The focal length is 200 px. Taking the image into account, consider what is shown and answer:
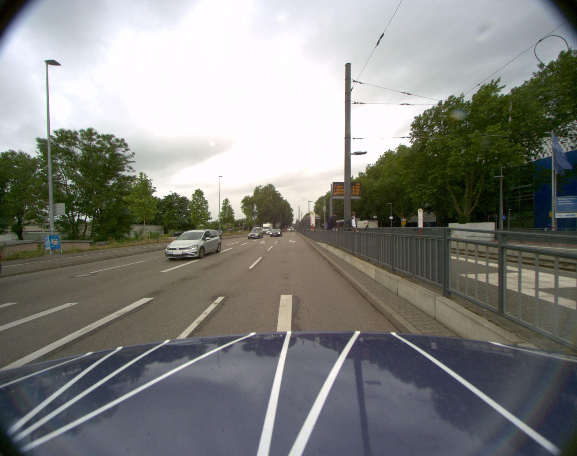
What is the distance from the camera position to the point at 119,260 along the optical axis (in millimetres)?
12302

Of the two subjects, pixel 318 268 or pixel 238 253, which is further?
pixel 238 253

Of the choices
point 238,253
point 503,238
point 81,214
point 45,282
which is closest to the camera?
point 45,282

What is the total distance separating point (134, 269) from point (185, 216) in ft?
232

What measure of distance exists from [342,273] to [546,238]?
14385 millimetres

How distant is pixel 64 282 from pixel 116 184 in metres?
33.4

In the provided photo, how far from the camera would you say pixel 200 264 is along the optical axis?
9621mm

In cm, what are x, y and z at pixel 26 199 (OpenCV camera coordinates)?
(-3313, -391, 2547)

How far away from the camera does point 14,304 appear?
499cm

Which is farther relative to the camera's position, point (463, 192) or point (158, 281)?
point (463, 192)

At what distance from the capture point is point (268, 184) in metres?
78.9

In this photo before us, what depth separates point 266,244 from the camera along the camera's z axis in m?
20.3

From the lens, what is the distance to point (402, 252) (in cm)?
389

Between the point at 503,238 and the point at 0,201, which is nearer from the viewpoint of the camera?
the point at 503,238

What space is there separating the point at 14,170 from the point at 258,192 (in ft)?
180

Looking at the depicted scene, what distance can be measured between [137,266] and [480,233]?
22.8 meters

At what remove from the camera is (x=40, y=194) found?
24.6m

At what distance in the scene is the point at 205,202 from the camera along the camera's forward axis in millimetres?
35180

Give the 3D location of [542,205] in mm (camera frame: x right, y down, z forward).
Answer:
(51977, -5140, 41585)

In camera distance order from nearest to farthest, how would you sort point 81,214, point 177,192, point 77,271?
1. point 77,271
2. point 81,214
3. point 177,192

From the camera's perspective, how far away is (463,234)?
56.0 feet

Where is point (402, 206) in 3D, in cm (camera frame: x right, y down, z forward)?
(2719, -579, 4895)

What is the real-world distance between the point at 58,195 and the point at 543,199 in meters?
82.7
